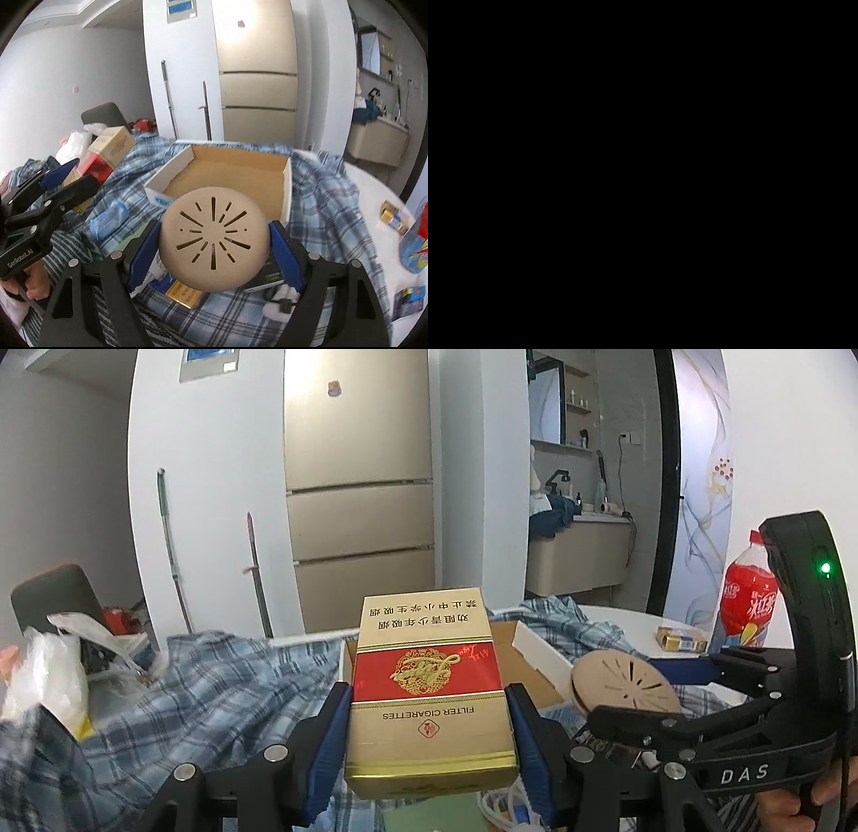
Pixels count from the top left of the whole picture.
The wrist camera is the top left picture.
> Between the open cardboard box at (x=171, y=176) and the blue plaid cloth at (x=326, y=203), what's closest to the camera?
The blue plaid cloth.
> Who's closer to the camera, the yellow pack at (x=184, y=292) or the tan round disc at (x=214, y=242)?
The tan round disc.
> Say the depth of the blue packet at (x=108, y=220).
236mm.
> Estimate, in the real 3D scene, the distance from the blue packet at (x=108, y=220) to the yellow pack at (x=184, y=292).
181mm.
> Report the depth difference of the spot at pixel (x=332, y=132) with respect to the spot at pixel (x=119, y=228).
736mm.
